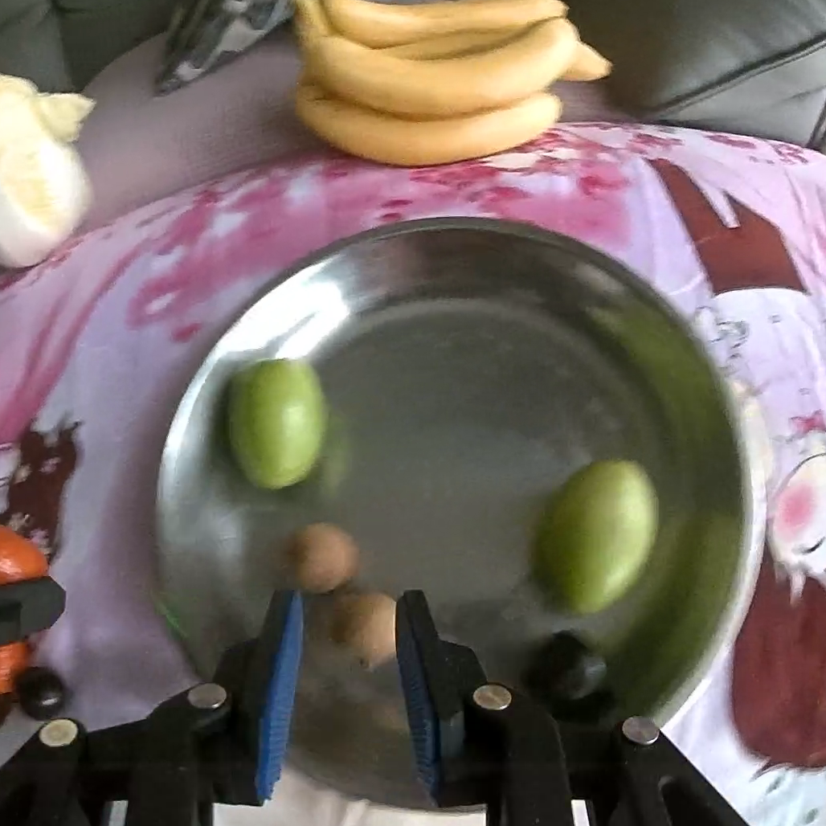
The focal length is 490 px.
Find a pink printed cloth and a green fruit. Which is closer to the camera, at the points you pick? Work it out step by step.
Pink printed cloth: pixel (27, 410), depth ≈ 27.8 cm
Green fruit: pixel (277, 417), depth ≈ 19.3 cm
Depths: 19.3 < 27.8
Closer to the camera: green fruit
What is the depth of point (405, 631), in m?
0.109
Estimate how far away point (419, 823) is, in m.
0.154
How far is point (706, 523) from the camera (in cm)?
15.0
